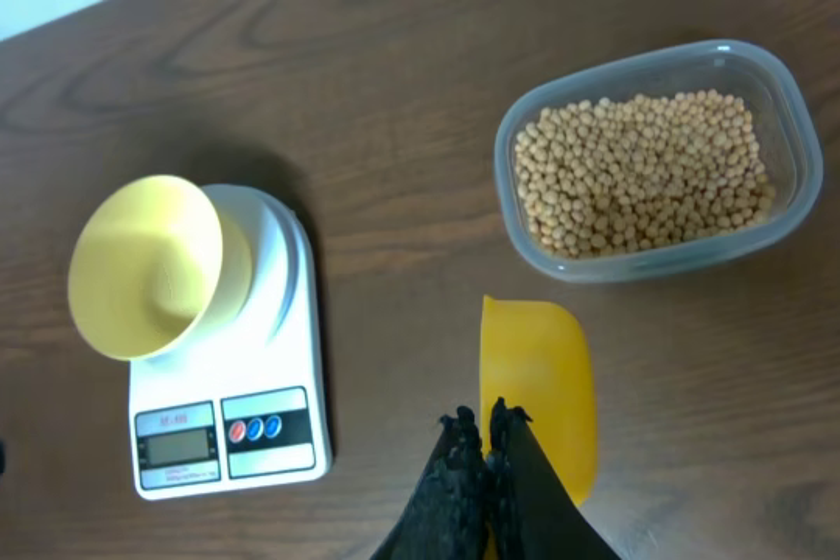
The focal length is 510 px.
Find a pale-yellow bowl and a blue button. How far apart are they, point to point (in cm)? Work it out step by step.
Pale-yellow bowl: pixel (159, 273), depth ≈ 36.2 cm
Blue button: pixel (274, 425), depth ≈ 34.2 cm
Offset across the image ≈ 13.8 cm
Depth offset = 36.2 − 34.2 = 2.0 cm
Straight-line distance = √(offset across the image² + depth offset²) = √(13.8² + 2.0²) = 13.9 cm
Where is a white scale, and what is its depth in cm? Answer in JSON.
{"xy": [229, 420], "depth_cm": 34.9}
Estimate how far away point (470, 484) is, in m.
0.068
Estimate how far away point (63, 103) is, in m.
0.489
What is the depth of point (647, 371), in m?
0.310
